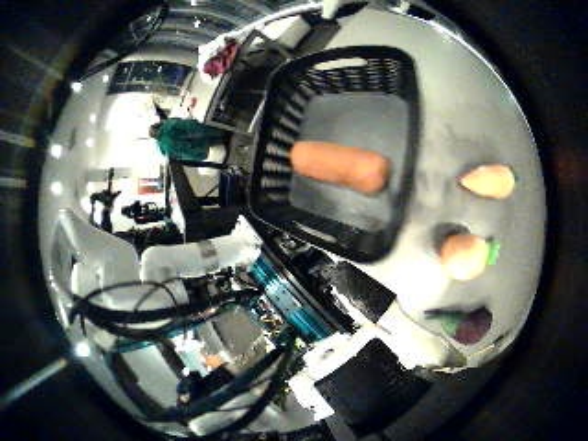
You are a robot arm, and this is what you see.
Input: What's the z-distance of the point at (313, 228) from the camera (metres)?
Output: approx. 0.271 metres
Input: How far does the point at (318, 311) lie from the point of view of this shot (metres)?
Output: approx. 0.326 metres
Input: Is the point at (180, 168) in front of the point at (307, 98), as seen from the camera?
Output: no
